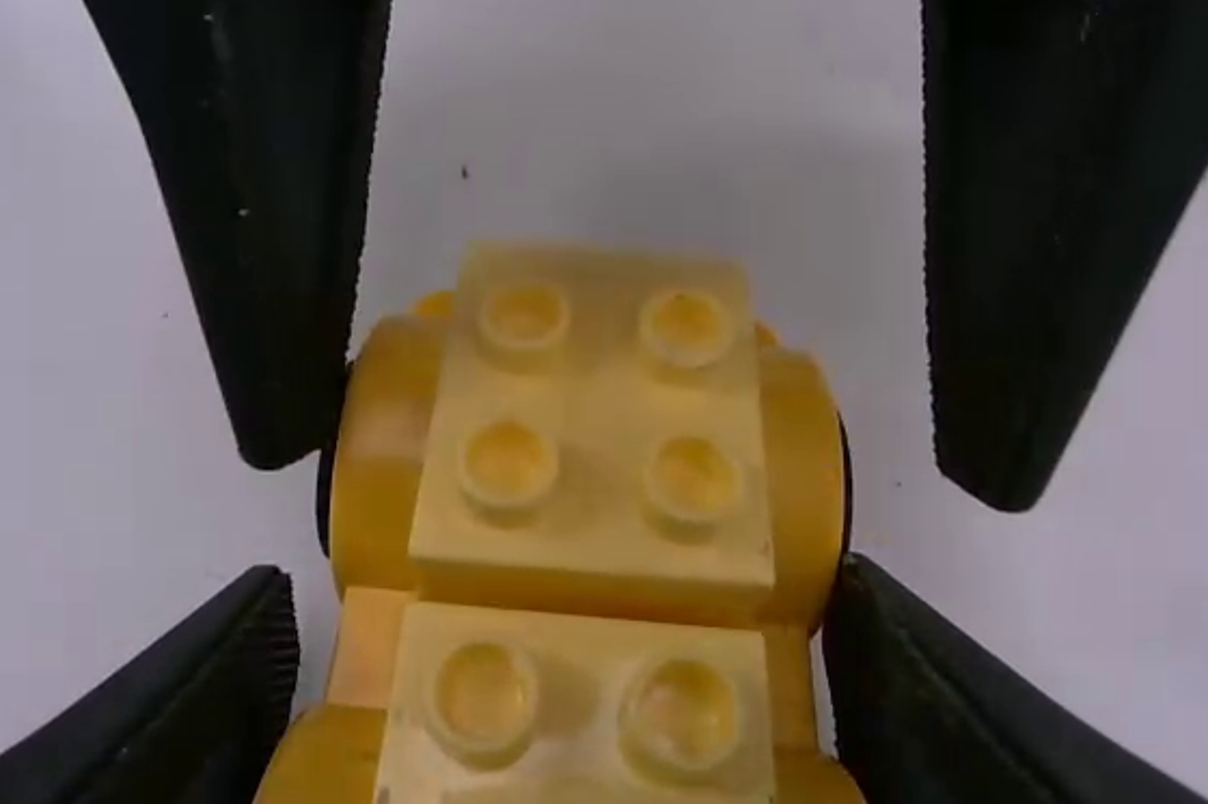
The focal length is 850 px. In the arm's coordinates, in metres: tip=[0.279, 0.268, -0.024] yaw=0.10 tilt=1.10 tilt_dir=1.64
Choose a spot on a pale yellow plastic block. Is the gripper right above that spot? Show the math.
Pale yellow plastic block: at (518, 705)
Going straight down, the gripper lands at: (554, 610)
Gap right in the image ≈ -0.004 m
Gap up in the image ≈ -0.015 m
Image right, in the arm's axes = (cos(yaw), sin(yaw)) = (cos(0.10), sin(0.10)) = (0.995, 0.100)
Image up, in the arm's axes = (-sin(yaw), cos(yaw)) = (-0.100, 0.995)
Move = gap right · image right + gap up · image up = -0.004 · (0.995, 0.100) + (-0.015) · (-0.100, 0.995) = (-0.002, -0.015) m
Target = tip + move = (0.279, 0.268) + (-0.002, -0.015) = (0.277, 0.253) m
Length of the move = √((-0.002)² + (-0.015)²) = 0.015 m
Lined up (within 0.02 m)? 0.015 < 0.02, so yes
